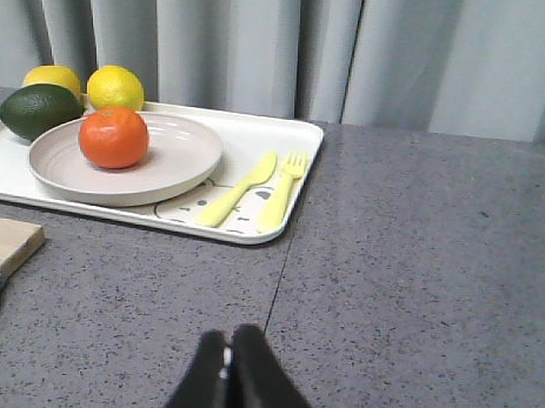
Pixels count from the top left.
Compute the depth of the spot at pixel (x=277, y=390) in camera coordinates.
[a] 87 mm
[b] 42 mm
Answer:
a
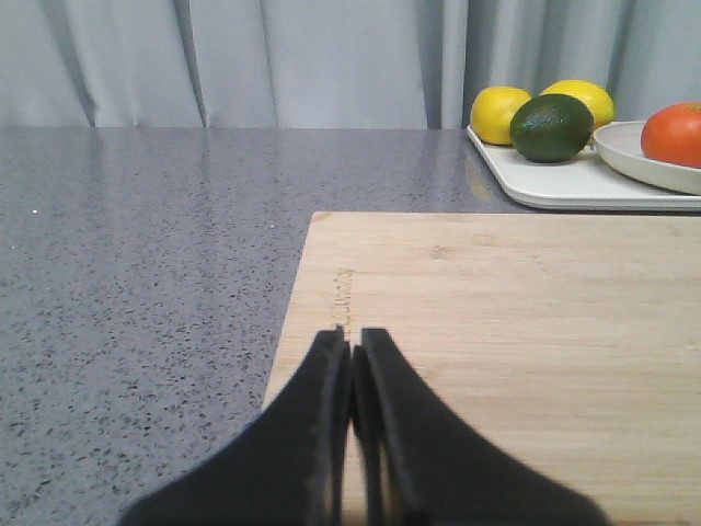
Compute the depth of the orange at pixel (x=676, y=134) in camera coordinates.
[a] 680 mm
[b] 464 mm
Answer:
b
